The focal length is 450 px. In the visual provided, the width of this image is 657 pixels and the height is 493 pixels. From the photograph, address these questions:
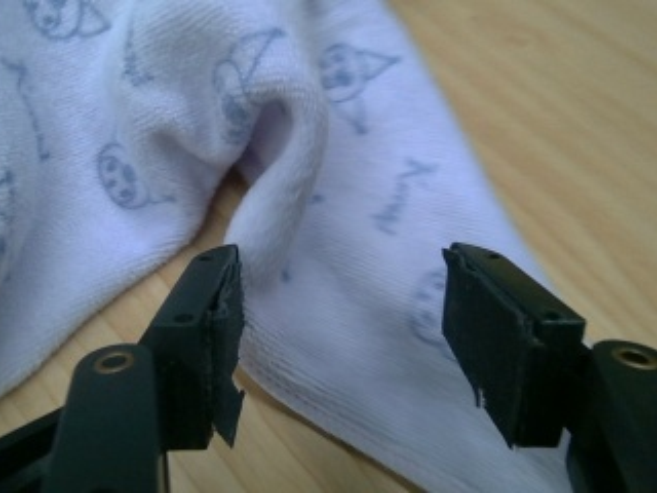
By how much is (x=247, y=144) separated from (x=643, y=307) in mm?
134

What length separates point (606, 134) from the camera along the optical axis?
18.2 cm

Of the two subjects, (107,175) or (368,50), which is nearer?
(107,175)

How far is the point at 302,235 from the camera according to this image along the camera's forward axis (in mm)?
130

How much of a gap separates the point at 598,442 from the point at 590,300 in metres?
0.09

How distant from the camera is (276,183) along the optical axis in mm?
109

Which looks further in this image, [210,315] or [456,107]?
[456,107]

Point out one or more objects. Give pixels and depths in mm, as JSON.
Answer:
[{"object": "towel", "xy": [354, 309], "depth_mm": 117}]

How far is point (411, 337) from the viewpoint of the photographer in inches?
4.35

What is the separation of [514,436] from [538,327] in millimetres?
19

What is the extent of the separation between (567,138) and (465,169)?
0.197 feet

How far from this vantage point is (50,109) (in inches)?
5.05

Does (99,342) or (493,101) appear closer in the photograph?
(99,342)

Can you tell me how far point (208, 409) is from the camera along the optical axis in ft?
0.23

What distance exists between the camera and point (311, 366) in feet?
0.34

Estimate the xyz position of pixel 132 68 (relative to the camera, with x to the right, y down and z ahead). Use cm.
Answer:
(-5.5, -5.0, 12.1)

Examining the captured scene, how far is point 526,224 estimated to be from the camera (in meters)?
0.16

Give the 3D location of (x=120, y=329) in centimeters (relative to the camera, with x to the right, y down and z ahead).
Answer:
(-5.9, 2.3, 12.2)
